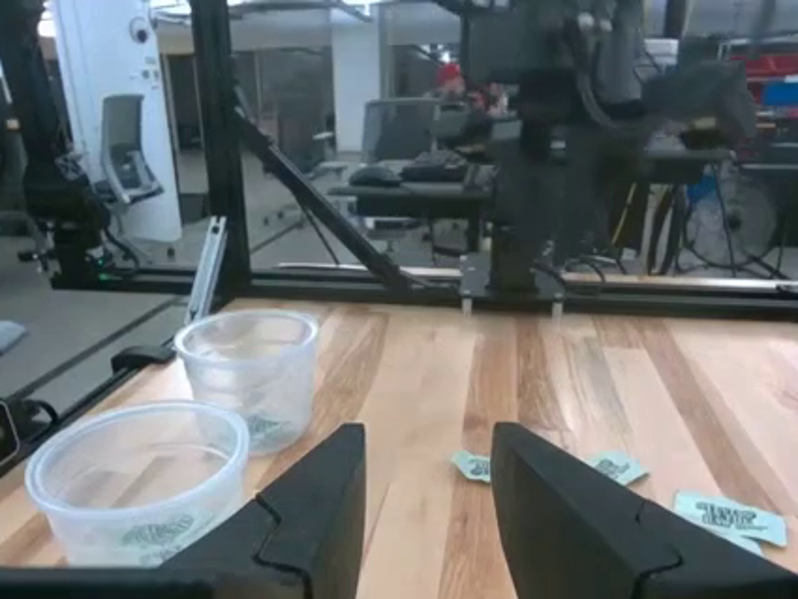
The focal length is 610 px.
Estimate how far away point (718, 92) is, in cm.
30.1
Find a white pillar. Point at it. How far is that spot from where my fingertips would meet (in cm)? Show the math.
Where the fingertips would meet: pixel (430, 444), depth: about 10.9 cm
White pillar: pixel (355, 34), depth: about 382.4 cm
Forward = object depth - fingertip depth = 382.4 - 10.9 = 371.5 cm
Right of the fingertips: about -10.6 cm
Down from the fingertips: about -194.7 cm
Total distance = sqrt(forward^2 + right^2 + down^2) = sqrt(371.5^2 + (-10.6)^2 + (-194.7)^2) = 419.6 cm
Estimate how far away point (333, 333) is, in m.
0.692
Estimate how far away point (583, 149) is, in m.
0.357
